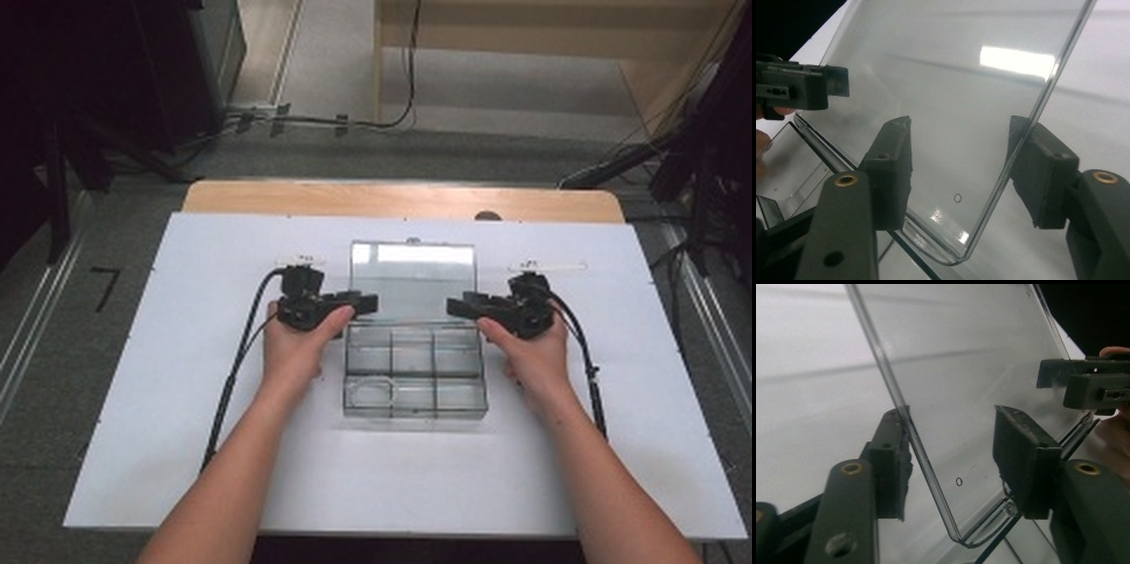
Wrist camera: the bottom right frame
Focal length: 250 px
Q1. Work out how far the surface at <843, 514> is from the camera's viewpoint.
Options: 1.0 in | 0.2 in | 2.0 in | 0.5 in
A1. 2.0 in

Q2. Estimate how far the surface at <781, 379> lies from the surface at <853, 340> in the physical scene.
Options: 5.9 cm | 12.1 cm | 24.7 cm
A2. 5.9 cm

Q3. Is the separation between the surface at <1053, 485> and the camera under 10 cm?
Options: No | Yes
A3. Yes

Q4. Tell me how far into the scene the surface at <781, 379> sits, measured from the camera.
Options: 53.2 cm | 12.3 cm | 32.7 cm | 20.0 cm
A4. 12.3 cm

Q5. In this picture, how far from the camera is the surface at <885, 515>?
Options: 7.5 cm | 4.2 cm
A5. 7.5 cm

